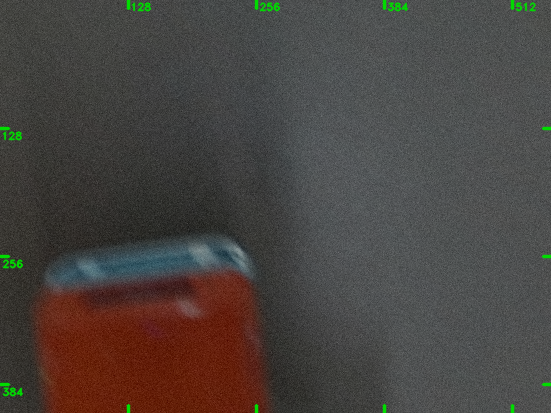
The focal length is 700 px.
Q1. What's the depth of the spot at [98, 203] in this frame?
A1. Looks like 18 cm.

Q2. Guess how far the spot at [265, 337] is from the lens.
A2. The depth is 19 cm.

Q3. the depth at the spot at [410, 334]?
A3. That's 19 cm.

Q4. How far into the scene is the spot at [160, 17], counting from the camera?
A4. Its depth is about 18 cm.

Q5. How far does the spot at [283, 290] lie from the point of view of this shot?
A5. Roughly 19 cm.

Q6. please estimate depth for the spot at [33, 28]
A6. Roughly 18 cm.

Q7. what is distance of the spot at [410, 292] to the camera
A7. It's roughly 19 cm from the lens.

